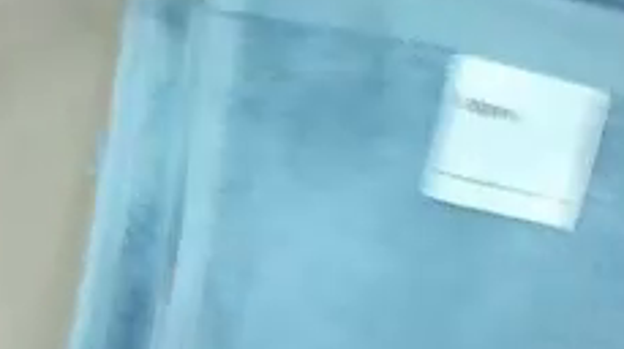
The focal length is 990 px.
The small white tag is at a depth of 8 inches.
